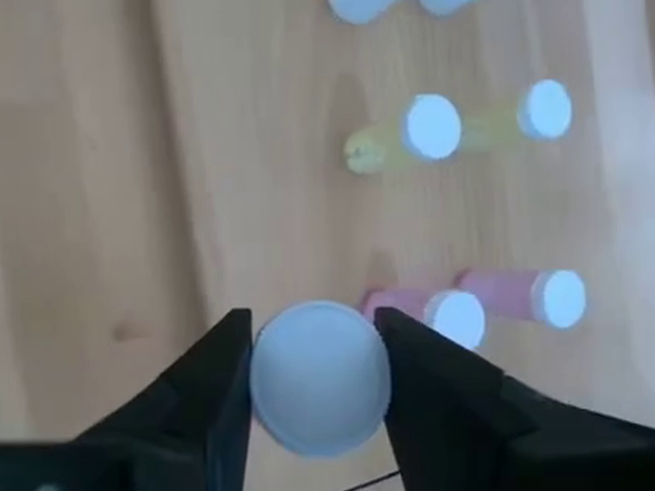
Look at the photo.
1. Which one is more distant from the lens: the white cap located at (317,382) or the point at (622,107)? Return JSON.
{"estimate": "point at (622,107)"}
2. How far into the scene is the point at (544,406), counting from the camera (millimeters)? Return JSON.
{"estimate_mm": 72}
3. how far away is the white cap located at (317,382) from the point at (102,235)
Answer in millimeters. Return JSON.
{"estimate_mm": 204}
4. Depth check: which is nearer the camera, the point at (626,16) or the point at (325,395)? Return JSON.
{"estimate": "point at (325,395)"}
5. Now determine: the point at (102,235) or the point at (562,387), which is farther from the camera? Return JSON.
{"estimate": "point at (562,387)"}
6. Report the depth value at the point at (31,229). Answer in millimeters. Return JSON.
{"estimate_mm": 244}
7. What's the distance between the point at (562,387) and the point at (622,107) (millimeters)? Return JSON.
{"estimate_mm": 223}
